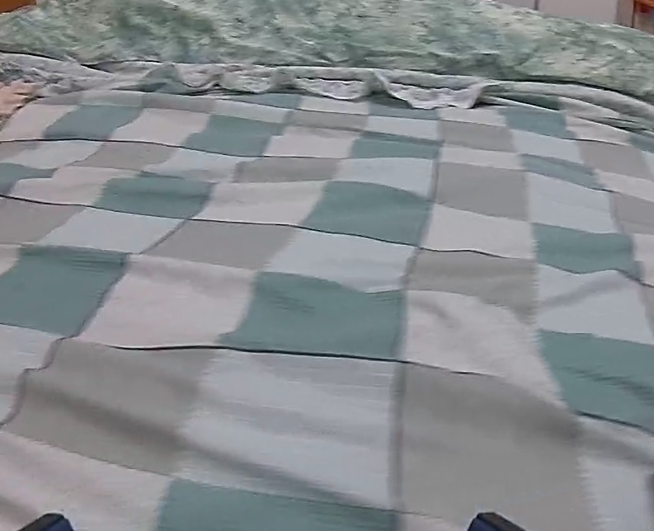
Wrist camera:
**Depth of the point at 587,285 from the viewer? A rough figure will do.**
467 millimeters.

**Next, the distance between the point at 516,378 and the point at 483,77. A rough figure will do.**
758 millimeters.

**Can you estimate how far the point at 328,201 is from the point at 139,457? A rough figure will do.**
351 millimeters.

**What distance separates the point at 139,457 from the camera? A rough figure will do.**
271 millimeters.

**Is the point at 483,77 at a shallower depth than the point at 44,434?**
No.

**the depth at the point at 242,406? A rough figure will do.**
307 millimeters.

